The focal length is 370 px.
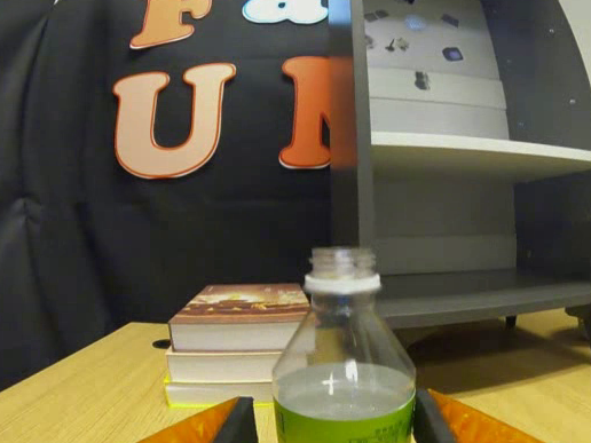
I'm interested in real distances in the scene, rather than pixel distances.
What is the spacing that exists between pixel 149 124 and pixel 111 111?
0.423 ft

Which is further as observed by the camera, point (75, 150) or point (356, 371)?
point (75, 150)

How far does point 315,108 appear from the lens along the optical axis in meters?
0.805

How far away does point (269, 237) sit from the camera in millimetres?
814

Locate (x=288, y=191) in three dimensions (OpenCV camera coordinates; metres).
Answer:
(-0.017, -0.075, 0.810)

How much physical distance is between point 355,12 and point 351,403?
44.3cm

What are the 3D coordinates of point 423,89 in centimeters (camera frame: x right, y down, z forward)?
(24.9, -30.3, 65.8)

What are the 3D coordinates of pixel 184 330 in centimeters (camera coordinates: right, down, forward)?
(-13.2, 14.3, 39.9)

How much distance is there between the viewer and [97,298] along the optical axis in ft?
2.807

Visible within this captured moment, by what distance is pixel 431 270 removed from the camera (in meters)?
0.627

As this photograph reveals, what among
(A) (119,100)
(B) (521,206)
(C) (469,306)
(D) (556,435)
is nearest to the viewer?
(D) (556,435)

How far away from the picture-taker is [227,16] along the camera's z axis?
2.666ft

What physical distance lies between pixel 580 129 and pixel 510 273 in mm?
306

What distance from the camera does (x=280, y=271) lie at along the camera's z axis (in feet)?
2.669

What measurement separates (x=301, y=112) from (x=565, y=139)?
55.7 cm

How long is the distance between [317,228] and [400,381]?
0.686 meters

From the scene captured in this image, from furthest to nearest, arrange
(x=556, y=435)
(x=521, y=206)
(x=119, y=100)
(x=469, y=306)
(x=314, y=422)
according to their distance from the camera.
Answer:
1. (x=119, y=100)
2. (x=521, y=206)
3. (x=469, y=306)
4. (x=556, y=435)
5. (x=314, y=422)

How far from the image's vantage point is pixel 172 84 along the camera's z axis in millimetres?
812

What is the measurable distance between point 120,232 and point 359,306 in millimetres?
833

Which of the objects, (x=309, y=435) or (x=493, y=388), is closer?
(x=309, y=435)

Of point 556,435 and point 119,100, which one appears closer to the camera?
point 556,435

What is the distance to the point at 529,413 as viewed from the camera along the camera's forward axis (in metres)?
0.293

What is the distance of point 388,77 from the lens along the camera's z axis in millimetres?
659
